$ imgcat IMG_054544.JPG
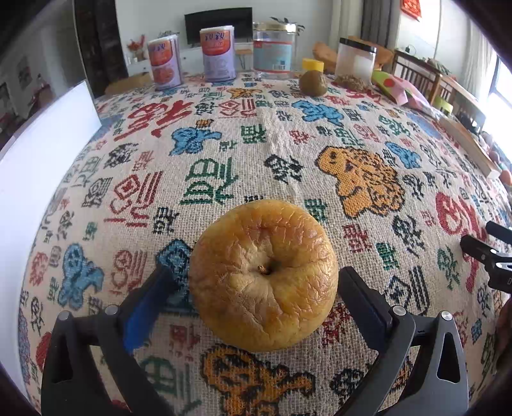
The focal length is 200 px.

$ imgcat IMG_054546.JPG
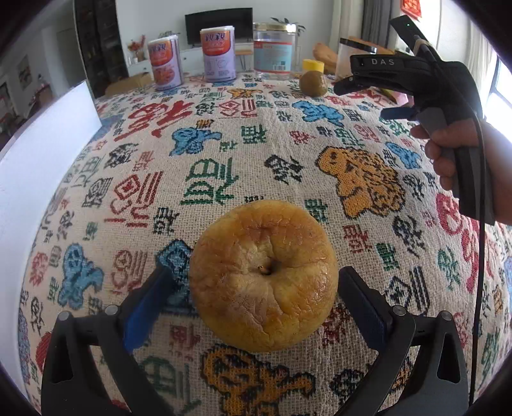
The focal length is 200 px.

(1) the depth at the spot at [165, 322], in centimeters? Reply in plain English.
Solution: Along the camera's viewing axis, the spot at [165, 322] is 9.4 cm out.
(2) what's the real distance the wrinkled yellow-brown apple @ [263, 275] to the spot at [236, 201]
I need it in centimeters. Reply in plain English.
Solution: The direct distance between the wrinkled yellow-brown apple @ [263, 275] and the spot at [236, 201] works out to 7.8 cm.
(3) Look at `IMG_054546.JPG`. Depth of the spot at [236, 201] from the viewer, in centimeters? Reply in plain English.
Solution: Measured from the camera, the spot at [236, 201] is 14.7 cm away.
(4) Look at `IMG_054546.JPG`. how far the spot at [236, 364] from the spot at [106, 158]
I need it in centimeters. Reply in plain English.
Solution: The spot at [106, 158] lies at a distance from the spot at [236, 364] of about 25.4 cm.
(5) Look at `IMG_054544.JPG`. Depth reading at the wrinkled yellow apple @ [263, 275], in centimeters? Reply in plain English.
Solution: The z-distance from the camera to the wrinkled yellow apple @ [263, 275] is 7.8 cm.
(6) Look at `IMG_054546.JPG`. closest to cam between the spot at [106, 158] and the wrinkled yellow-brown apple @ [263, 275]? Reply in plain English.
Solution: In the comparison between the spot at [106, 158] and the wrinkled yellow-brown apple @ [263, 275], the closer to the camera is the wrinkled yellow-brown apple @ [263, 275].
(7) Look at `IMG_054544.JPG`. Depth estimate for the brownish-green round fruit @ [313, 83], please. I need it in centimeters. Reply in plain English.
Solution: The camera sees the brownish-green round fruit @ [313, 83] at a depth of 25.5 cm.
